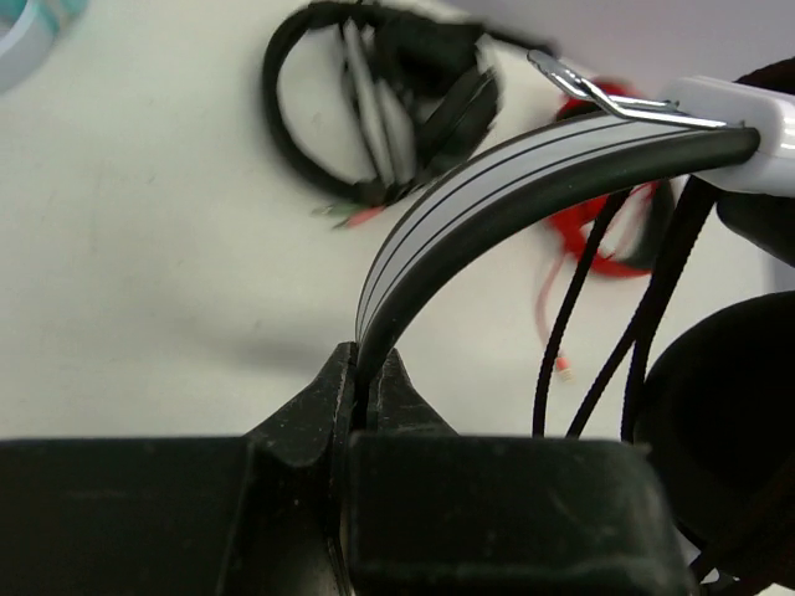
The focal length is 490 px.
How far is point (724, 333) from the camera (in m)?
0.173
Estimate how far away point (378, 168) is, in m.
0.399
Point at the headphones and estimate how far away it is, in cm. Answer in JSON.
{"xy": [426, 58], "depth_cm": 38.4}
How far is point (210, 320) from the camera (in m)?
0.337
